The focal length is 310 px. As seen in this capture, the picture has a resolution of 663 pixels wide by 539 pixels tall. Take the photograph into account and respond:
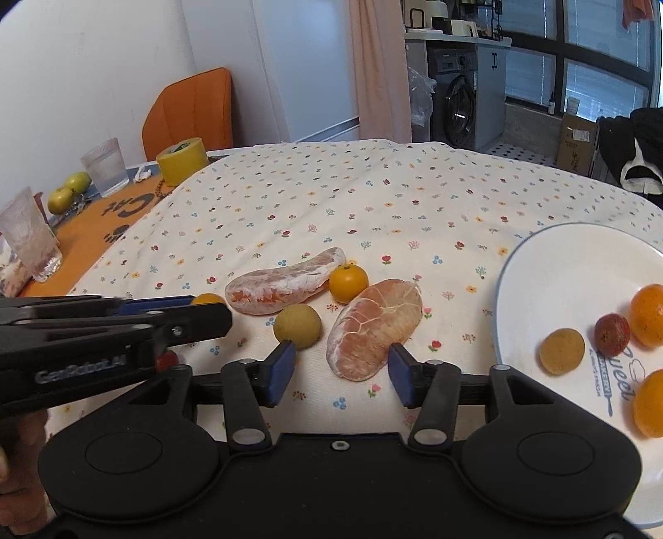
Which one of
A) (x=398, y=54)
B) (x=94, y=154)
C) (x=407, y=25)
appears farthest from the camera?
(x=407, y=25)

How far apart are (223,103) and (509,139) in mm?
2325

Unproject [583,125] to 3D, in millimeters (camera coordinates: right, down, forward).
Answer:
(1704, -1044, 1476)

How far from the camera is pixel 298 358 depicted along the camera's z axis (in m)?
0.174

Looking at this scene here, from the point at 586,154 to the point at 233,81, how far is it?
2.168m

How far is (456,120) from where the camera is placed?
1503 mm

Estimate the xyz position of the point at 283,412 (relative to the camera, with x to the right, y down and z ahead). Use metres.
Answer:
(-0.030, 0.073, 0.150)

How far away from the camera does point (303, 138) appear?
91.3cm

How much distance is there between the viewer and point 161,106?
3.009ft

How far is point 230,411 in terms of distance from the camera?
0.065 metres

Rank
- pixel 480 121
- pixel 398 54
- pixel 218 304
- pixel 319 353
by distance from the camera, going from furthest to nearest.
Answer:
pixel 480 121 → pixel 398 54 → pixel 319 353 → pixel 218 304

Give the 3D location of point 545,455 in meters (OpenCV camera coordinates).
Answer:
(0.041, 0.036, 0.043)

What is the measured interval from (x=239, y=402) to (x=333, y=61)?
1.065 metres

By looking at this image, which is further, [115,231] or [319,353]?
[115,231]

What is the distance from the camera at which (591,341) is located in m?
0.142

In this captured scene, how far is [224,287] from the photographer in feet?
0.732

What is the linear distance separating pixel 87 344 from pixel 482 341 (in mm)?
186

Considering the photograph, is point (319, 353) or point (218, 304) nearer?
point (218, 304)

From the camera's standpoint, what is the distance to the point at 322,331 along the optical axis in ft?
0.609

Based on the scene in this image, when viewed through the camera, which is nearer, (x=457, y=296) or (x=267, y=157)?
(x=457, y=296)

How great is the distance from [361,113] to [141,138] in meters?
0.871

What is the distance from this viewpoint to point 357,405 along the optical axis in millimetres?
150

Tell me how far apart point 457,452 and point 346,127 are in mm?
1127
